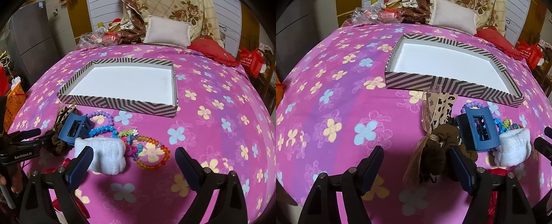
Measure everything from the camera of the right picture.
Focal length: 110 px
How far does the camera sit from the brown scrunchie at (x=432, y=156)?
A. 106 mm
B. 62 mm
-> A
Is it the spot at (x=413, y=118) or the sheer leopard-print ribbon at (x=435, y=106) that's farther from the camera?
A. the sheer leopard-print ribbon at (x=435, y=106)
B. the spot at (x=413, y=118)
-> B
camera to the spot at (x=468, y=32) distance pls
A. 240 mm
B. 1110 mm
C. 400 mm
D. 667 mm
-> D
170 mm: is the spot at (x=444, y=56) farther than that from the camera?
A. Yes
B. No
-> A
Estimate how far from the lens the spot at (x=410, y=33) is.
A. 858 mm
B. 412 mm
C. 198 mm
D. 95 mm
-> B
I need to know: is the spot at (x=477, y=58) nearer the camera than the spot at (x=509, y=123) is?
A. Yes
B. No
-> B
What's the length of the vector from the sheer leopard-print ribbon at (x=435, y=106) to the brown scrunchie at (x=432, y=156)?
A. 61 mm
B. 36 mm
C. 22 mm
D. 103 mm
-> A
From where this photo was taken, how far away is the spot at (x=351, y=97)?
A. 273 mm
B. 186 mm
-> B
